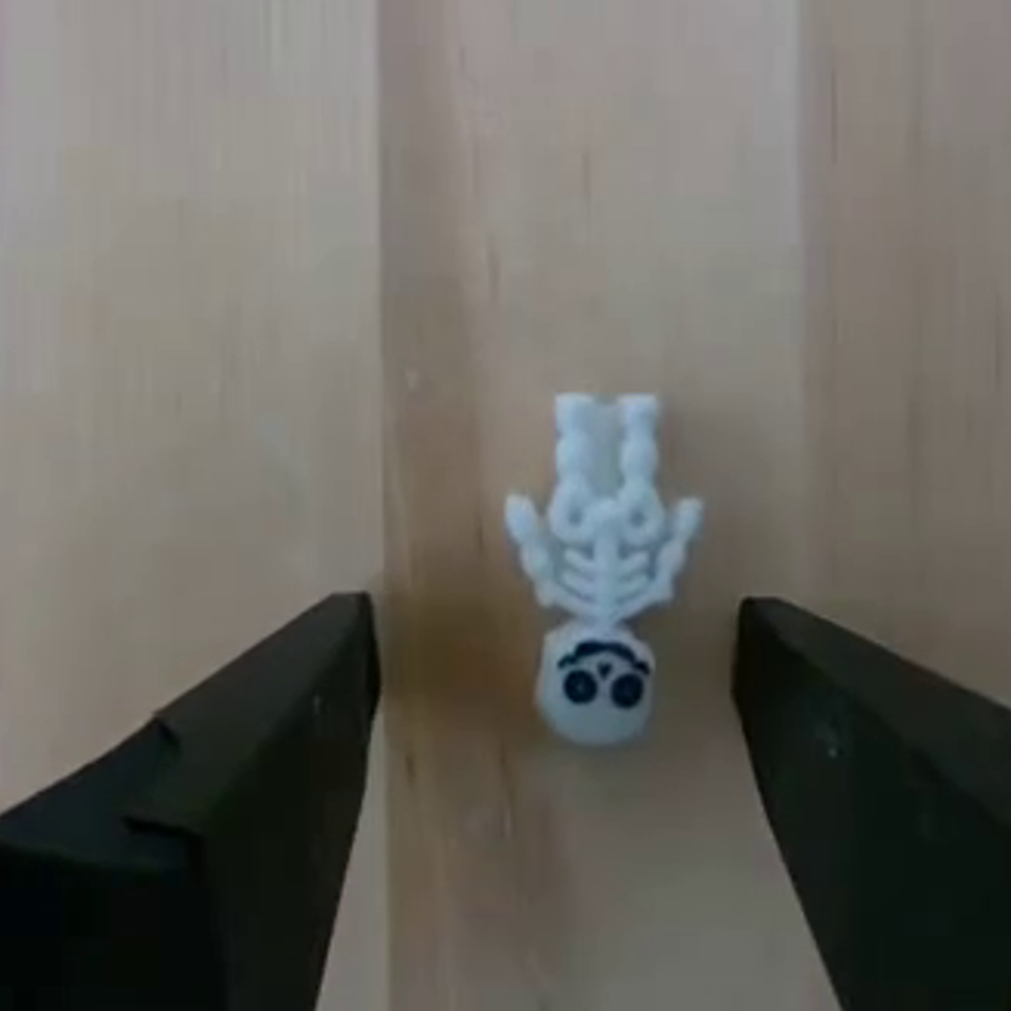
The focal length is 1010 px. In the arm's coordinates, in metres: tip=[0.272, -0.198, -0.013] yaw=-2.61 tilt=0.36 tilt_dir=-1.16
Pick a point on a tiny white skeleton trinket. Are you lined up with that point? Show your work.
Tiny white skeleton trinket: pixel (601, 579)
Where the gripper would land: (559, 638)
Offset right in the picture ~ 0.003 m
Offset up in the picture ~ 0.007 m
Picture right, in the arm's axes = (cos(yaw), sin(yaw)) = (cos(-2.61), sin(-2.61)) = (-0.862, -0.507)
Picture up, in the arm's axes = (-sin(yaw), cos(yaw)) = (0.507, -0.862)
Move = offset right * picture right + offset up * picture up = 0.003 * (-0.862, -0.507) + 0.007 * (0.507, -0.862) = (0.001, -0.008) m
Goal = tip + move = (0.272, -0.198) + (0.001, -0.008) = (0.273, -0.206) m
Distance to move = sqrt(0.001**2 + (-0.008)**2) = 0.008 m
Lined up (within 0.02 m)? 0.008 < 0.02, so yes
